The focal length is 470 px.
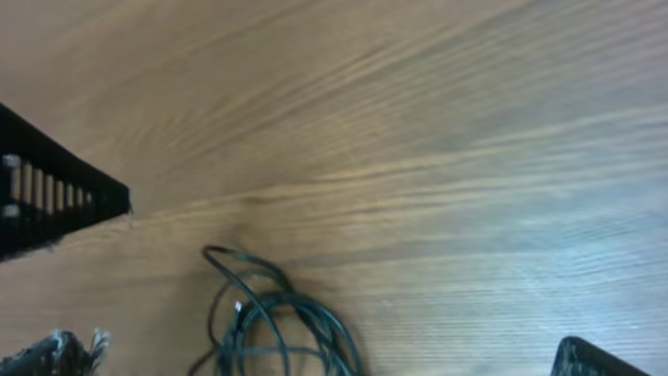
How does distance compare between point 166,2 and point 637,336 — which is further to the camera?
point 166,2

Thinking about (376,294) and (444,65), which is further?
(444,65)

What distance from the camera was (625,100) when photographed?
0.325m

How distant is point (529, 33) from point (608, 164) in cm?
12.6

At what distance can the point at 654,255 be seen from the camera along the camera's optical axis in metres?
0.289

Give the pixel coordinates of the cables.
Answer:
(281, 350)

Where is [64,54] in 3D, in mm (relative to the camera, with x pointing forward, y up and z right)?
(751, 219, -441)

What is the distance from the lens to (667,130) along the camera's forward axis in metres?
0.306

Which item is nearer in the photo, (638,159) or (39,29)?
(638,159)

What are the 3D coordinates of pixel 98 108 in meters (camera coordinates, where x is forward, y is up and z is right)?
(0.646, 0.111, -0.330)

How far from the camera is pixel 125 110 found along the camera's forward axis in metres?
0.611

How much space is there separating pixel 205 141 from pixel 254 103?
0.072 m

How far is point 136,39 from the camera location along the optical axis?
655 mm

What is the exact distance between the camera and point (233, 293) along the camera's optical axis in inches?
17.00

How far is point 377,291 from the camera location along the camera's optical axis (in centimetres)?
36.6

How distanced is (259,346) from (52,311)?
1.031ft

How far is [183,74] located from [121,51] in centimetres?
16.0

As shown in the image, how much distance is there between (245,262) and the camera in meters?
0.437
